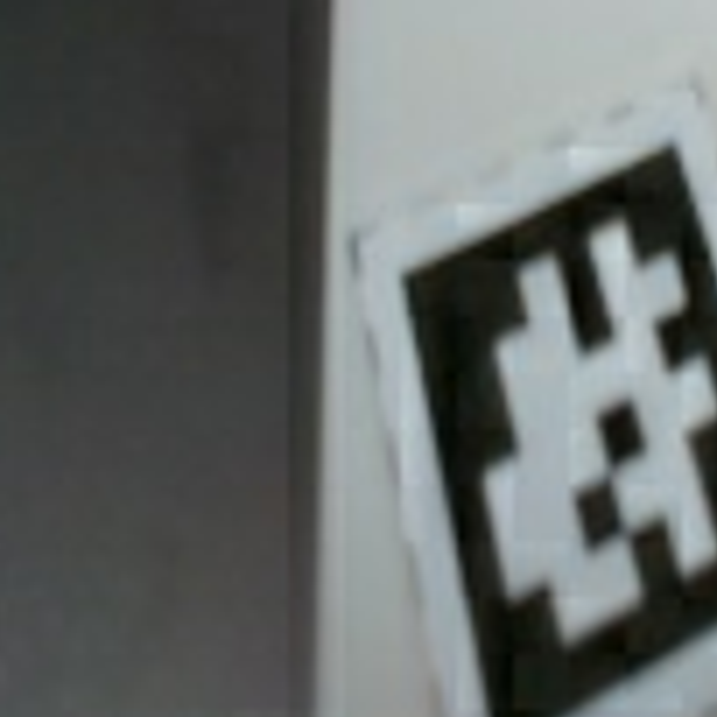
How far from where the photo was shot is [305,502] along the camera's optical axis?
182mm

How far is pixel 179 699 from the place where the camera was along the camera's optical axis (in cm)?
18.8

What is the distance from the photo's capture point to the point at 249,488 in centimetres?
18.3

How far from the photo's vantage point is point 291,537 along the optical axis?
0.601 ft

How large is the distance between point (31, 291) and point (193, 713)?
0.046 m

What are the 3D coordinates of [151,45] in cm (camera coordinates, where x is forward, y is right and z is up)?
(17.8, -3.2, 2.7)

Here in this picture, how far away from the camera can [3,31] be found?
0.591ft

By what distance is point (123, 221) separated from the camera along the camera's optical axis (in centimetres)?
18.1

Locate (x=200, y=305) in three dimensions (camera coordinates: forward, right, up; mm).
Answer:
(181, -25, 5)

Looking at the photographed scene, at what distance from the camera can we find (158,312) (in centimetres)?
18.2

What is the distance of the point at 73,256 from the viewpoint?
0.598 feet

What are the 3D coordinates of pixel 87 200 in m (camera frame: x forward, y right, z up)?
(0.181, -0.042, 0.014)

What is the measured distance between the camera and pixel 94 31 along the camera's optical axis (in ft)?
0.586
